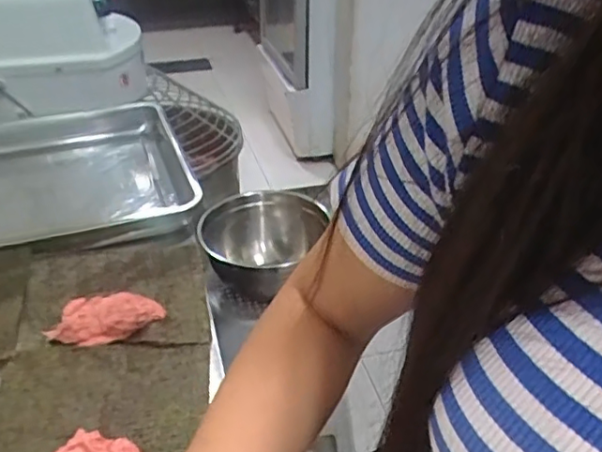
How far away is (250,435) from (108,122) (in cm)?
83.9

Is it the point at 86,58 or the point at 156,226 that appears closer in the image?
the point at 156,226

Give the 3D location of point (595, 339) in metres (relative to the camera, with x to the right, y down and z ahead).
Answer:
(0.083, 0.032, 0.171)

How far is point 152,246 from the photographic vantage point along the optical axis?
0.790 m

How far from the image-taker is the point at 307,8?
6.867 ft

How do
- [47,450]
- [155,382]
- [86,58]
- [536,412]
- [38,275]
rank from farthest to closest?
1. [86,58]
2. [38,275]
3. [155,382]
4. [47,450]
5. [536,412]

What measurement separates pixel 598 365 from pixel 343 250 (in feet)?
0.515

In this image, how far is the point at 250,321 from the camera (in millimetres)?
1190

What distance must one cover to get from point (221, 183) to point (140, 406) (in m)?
0.890

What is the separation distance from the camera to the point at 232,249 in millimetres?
1308

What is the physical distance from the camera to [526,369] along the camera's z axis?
0.180 meters

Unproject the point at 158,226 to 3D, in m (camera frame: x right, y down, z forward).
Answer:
(-0.184, 0.001, 0.789)

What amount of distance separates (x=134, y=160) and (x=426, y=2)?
1.247 m

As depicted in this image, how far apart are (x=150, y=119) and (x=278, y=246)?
39.1 centimetres

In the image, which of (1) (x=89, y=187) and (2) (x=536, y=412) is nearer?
(2) (x=536, y=412)

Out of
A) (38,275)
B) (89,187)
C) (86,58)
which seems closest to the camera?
(38,275)

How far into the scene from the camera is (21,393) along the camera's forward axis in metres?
0.585

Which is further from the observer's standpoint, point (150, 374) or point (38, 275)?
point (38, 275)

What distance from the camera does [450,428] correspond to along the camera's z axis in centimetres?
19.7

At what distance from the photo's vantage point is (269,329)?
371 mm

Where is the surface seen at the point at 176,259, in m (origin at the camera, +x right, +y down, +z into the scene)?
(-0.156, 0.042, 0.767)

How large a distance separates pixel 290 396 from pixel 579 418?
204 millimetres

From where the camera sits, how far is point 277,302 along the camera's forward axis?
15.00 inches
